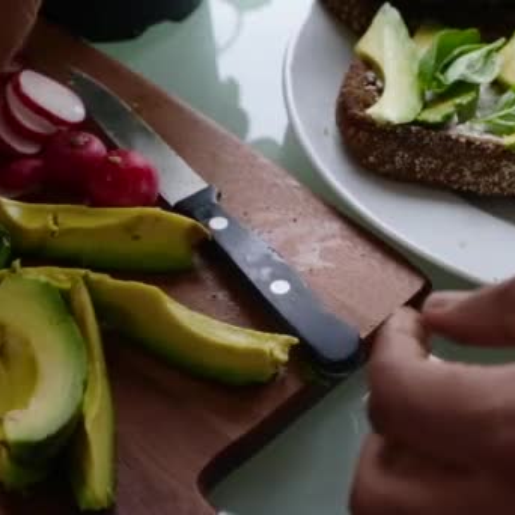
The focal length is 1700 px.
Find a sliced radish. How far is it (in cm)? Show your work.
Location: (48, 98)
Opposite edges: (14, 77), (83, 119)
Span in the image = √((83 − 14)² + (119 − 77)²) = 81 px
Physical span ≈ 3.7 cm
Distance = focal length × physical span / span in the image = 1700 × 3.7 / 81 = 77.7 cm
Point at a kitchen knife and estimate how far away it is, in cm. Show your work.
Location: (228, 234)
Opposite edges: (74, 71), (354, 366)
Span in the image = √((354 − 74)² + (366 − 71)²) = 407 px
Physical span ≈ 17.2 cm
Distance = focal length × physical span / span in the image = 1700 × 17.2 / 407 = 71.8 cm
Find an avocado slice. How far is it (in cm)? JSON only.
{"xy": [100, 234], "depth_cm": 71.4}
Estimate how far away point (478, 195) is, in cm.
77.9
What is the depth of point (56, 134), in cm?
76.2
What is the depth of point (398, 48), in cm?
79.2
